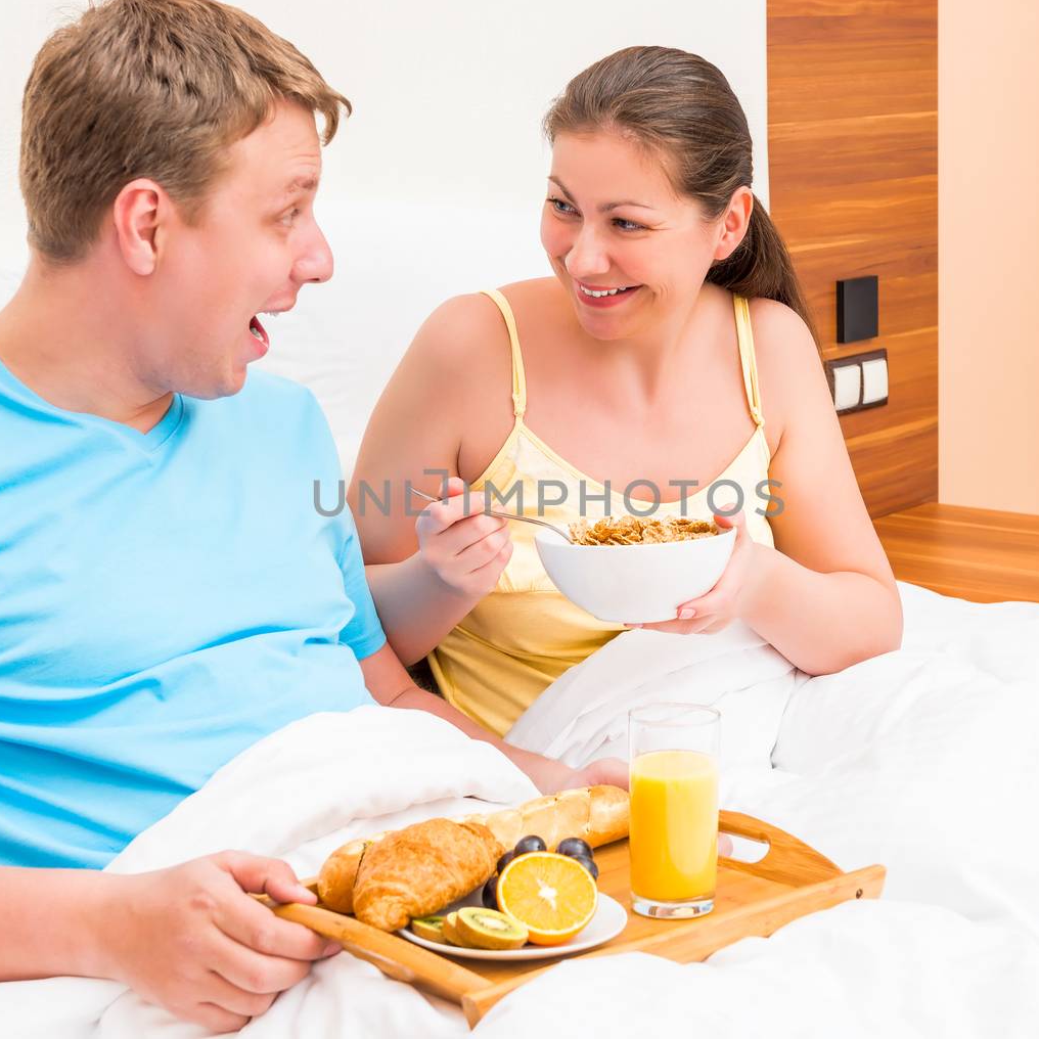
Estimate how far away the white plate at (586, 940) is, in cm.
100.1
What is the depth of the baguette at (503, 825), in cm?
115.1
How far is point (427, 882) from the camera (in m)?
1.01
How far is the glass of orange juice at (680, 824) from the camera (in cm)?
107.6
